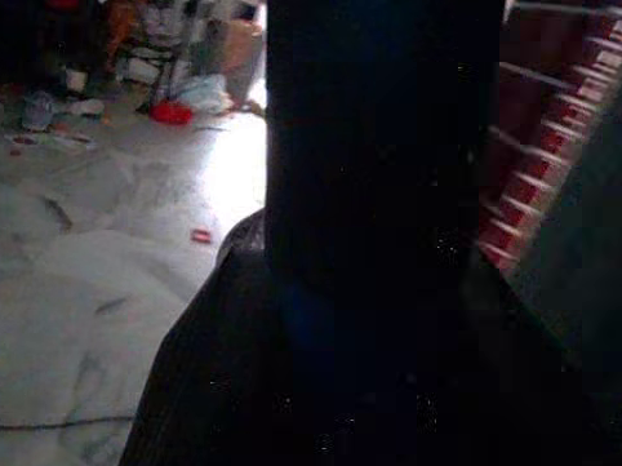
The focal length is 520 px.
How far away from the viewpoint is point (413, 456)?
68 millimetres

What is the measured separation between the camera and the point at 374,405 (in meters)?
0.066

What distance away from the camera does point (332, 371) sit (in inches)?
2.56

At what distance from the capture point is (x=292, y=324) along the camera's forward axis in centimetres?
6.4

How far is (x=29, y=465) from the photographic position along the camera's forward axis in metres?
0.930

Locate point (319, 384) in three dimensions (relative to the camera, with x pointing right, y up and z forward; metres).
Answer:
(0.001, -0.018, 0.066)

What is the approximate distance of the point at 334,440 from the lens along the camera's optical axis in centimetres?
6.7

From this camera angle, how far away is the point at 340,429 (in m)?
0.067

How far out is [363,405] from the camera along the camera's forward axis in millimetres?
66

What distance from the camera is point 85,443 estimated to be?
1002mm
